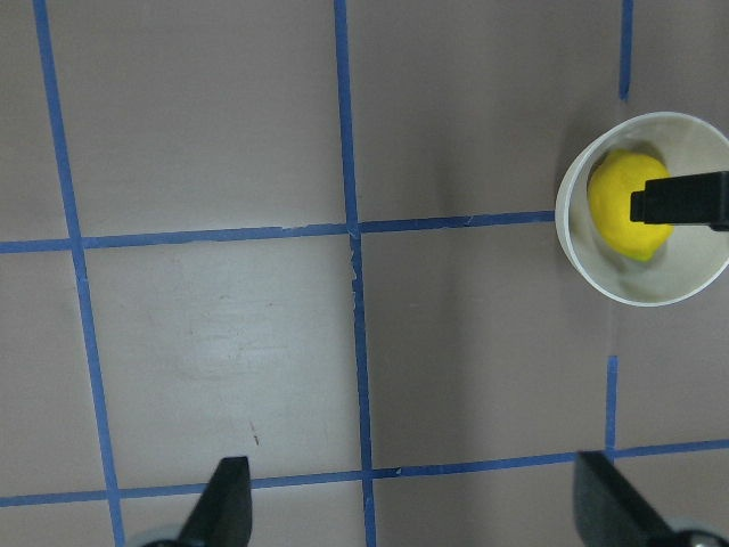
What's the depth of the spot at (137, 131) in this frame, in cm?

44.0cm

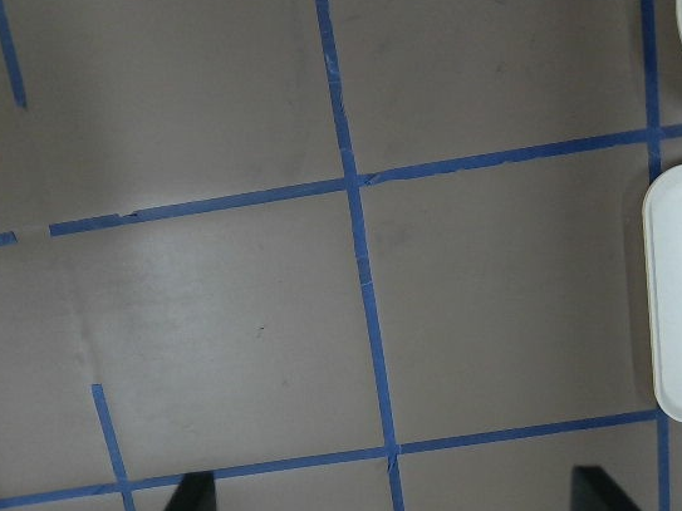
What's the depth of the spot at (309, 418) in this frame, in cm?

50.7cm

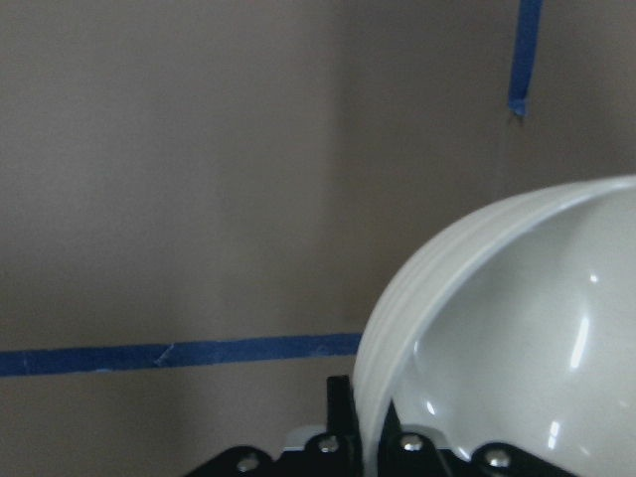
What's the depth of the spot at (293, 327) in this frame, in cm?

18.8cm

